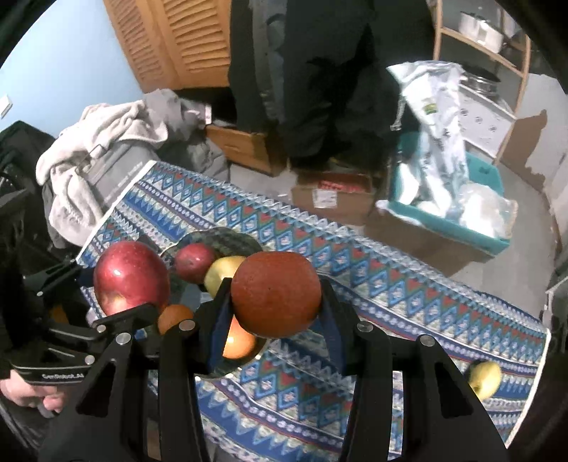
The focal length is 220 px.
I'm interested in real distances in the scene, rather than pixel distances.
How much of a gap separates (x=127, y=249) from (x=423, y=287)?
1.214 feet

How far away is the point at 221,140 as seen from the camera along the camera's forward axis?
876 mm

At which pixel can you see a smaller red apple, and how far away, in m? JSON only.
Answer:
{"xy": [194, 261], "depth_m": 0.317}

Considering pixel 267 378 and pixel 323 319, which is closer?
pixel 323 319

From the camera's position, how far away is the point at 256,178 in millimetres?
948

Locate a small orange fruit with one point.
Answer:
[174, 318]

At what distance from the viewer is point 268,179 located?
93.8cm

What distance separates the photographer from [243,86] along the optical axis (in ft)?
1.612

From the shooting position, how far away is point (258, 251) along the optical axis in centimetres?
31.8

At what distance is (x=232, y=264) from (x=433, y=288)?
12.13 inches

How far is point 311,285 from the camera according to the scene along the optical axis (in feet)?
0.306

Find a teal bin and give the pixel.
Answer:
(490, 178)

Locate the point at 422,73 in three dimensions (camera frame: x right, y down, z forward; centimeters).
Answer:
(27.8, -29.3, 25.9)

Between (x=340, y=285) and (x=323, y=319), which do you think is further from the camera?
(x=340, y=285)

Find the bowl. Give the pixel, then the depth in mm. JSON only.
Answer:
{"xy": [227, 238], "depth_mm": 343}

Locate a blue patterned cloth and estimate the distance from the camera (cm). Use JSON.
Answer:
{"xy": [355, 284], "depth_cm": 29.3}

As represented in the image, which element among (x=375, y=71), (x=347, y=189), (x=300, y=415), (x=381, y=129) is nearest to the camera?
(x=300, y=415)

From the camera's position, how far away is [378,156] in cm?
51.5

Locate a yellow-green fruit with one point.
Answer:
(224, 274)

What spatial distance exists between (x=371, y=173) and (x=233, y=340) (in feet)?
2.170

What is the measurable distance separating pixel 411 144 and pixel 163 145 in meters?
0.811

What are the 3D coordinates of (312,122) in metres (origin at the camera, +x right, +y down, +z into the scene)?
(0.087, -0.246, 0.456)

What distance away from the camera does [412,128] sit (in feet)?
1.374
